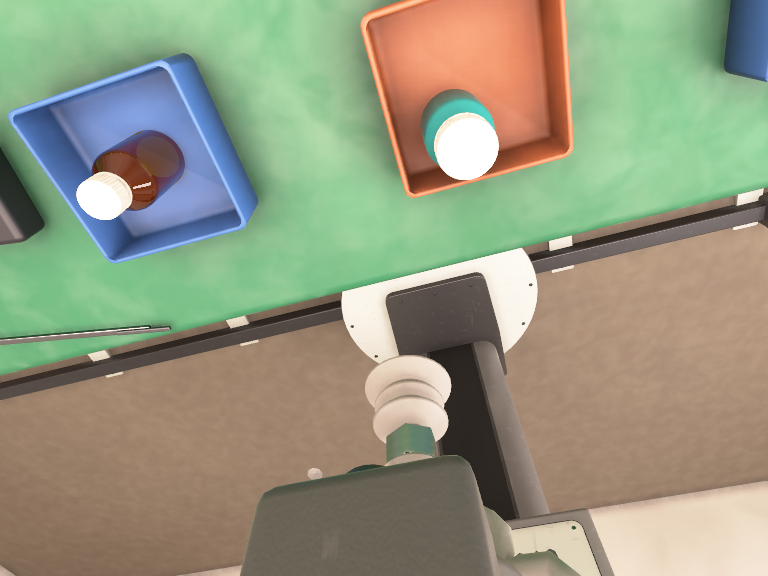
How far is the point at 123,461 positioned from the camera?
1689mm

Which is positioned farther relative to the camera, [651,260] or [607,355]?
[607,355]

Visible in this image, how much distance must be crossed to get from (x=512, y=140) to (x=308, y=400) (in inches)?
53.54

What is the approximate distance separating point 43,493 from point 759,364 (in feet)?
8.574

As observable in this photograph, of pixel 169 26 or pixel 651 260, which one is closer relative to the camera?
pixel 169 26

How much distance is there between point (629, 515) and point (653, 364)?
767mm

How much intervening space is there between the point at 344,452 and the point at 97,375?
0.851 metres

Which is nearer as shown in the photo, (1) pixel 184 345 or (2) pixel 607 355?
(1) pixel 184 345

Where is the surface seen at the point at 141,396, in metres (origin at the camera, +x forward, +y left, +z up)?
(1.508, 0.801, -0.358)

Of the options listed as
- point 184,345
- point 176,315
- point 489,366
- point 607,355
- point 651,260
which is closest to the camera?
point 176,315

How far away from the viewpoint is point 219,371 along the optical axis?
1451mm

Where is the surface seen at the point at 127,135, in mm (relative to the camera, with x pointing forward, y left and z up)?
(289, 162, 97)

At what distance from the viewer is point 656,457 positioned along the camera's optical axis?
1.700 metres

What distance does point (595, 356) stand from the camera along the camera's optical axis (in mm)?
1429

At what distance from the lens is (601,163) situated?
0.305 meters

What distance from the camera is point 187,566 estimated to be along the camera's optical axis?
210.1 centimetres

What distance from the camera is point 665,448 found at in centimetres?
167.2

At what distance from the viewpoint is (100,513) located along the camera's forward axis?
1868 millimetres

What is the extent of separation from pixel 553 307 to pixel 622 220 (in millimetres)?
1052

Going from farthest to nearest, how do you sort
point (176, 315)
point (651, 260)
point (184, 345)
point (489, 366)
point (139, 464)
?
1. point (139, 464)
2. point (184, 345)
3. point (651, 260)
4. point (489, 366)
5. point (176, 315)

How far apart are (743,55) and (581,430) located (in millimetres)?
1582

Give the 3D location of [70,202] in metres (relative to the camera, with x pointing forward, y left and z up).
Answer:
(0.278, 0.191, 0.052)

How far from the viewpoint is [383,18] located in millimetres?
255
